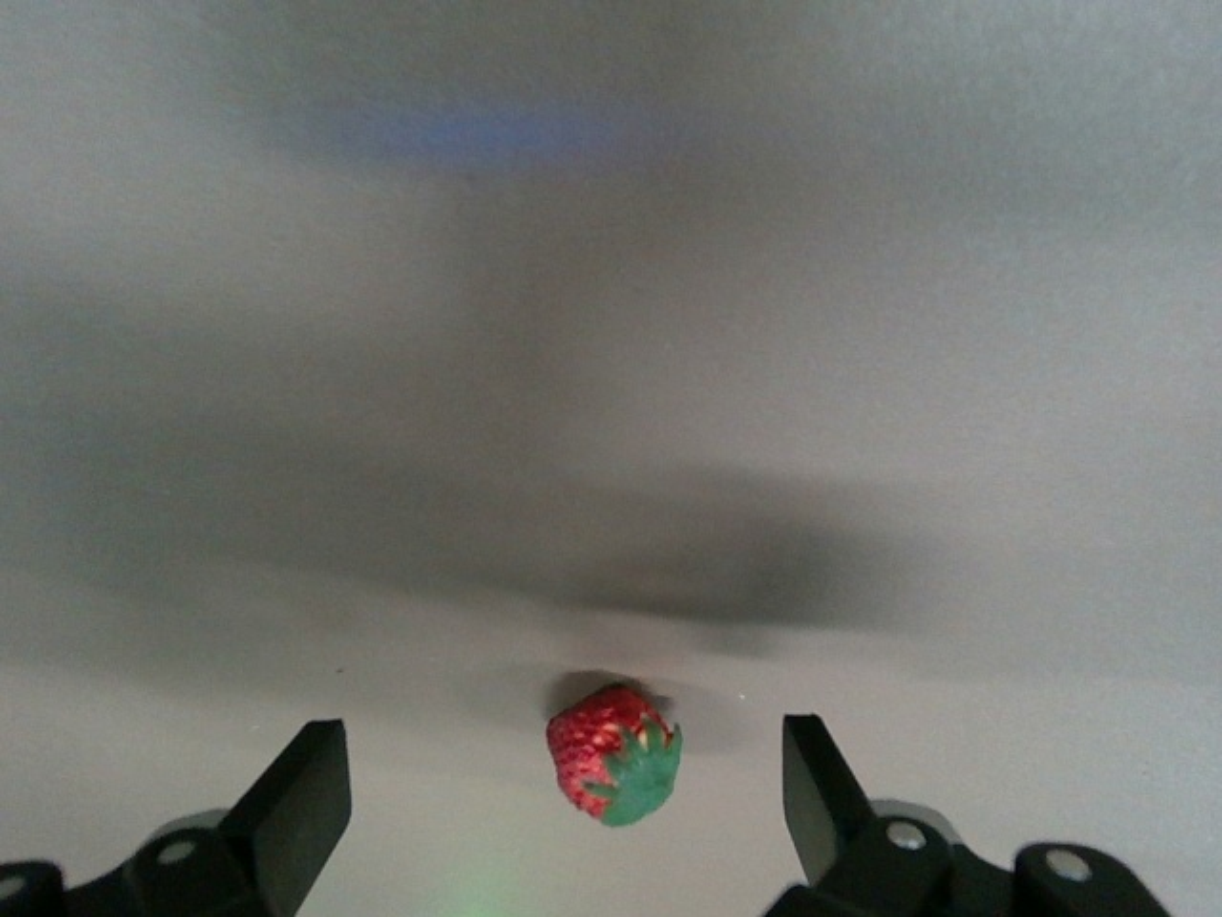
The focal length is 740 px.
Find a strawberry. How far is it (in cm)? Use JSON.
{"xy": [613, 746], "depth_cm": 18.0}
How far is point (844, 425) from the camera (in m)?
0.143
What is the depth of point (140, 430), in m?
0.164
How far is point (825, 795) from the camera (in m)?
0.117
